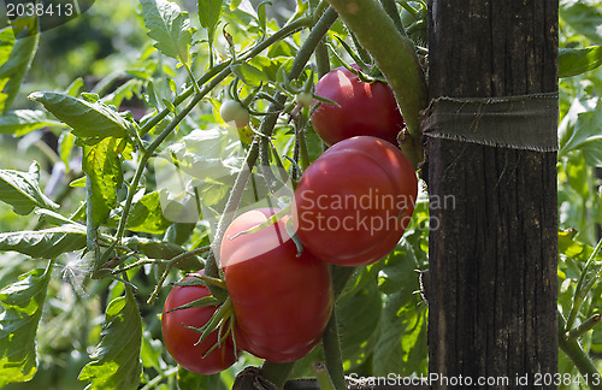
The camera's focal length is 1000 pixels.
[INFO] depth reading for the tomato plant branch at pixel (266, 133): 60.0 centimeters
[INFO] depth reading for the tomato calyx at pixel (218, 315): 56.5 centimeters
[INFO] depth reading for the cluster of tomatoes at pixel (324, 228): 54.2 centimeters
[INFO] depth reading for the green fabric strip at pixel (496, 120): 56.0 centimeters
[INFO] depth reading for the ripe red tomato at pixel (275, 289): 55.8 centimeters
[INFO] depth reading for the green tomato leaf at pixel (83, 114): 59.1 centimeters
